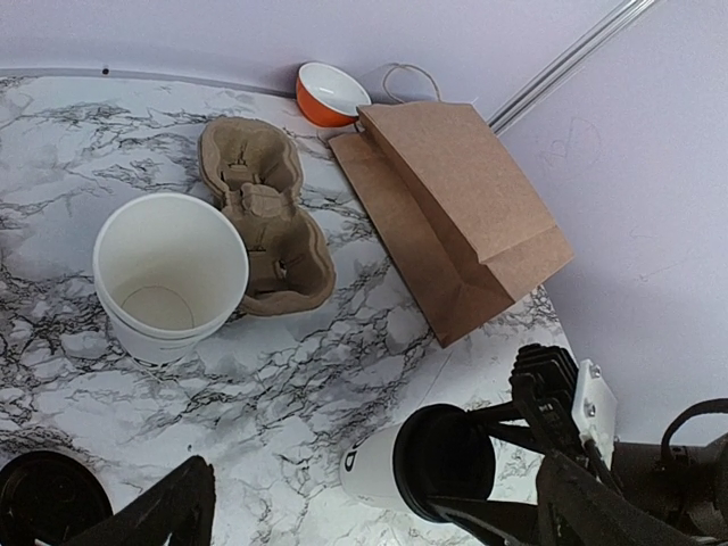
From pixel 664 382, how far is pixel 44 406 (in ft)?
2.892

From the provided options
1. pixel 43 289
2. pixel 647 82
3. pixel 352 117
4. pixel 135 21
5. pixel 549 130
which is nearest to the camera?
pixel 43 289

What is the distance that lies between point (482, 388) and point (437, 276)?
0.157 m

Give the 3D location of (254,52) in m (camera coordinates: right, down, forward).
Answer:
(-0.162, -0.316, 0.454)

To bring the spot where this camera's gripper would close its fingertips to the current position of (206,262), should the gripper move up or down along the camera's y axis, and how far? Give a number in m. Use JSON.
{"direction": "up", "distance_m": 0.065}

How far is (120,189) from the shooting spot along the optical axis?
0.309 metres

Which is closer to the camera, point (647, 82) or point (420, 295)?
point (420, 295)

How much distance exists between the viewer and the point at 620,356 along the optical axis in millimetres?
639

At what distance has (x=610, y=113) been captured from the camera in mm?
610

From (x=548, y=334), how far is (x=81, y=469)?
0.671 m

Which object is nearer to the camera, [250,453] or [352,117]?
[250,453]

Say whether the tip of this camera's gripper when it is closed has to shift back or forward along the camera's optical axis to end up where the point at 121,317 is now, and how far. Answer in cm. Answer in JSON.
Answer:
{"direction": "forward", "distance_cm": 6.9}

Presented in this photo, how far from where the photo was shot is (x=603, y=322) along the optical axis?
0.666 meters

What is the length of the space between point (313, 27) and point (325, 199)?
0.828 ft

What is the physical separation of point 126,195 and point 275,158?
16.0 cm

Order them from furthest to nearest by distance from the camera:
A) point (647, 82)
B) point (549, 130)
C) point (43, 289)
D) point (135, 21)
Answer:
1. point (549, 130)
2. point (647, 82)
3. point (135, 21)
4. point (43, 289)

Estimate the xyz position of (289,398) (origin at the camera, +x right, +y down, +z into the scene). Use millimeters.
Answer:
(-72, 103, 321)

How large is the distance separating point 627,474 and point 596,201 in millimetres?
636

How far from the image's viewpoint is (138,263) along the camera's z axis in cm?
23.5

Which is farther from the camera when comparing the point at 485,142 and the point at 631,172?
the point at 631,172

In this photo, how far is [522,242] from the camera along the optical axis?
46.2 centimetres

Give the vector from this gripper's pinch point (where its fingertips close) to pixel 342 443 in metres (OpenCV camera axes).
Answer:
(-0.027, 0.095, 0.236)

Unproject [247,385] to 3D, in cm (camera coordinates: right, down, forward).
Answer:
(-10.4, 8.8, 30.5)

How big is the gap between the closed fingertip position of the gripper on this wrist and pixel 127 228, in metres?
0.193

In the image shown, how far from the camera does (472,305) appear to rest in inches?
16.79

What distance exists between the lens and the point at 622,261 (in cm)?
62.8

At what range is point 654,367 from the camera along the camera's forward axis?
58.3 centimetres
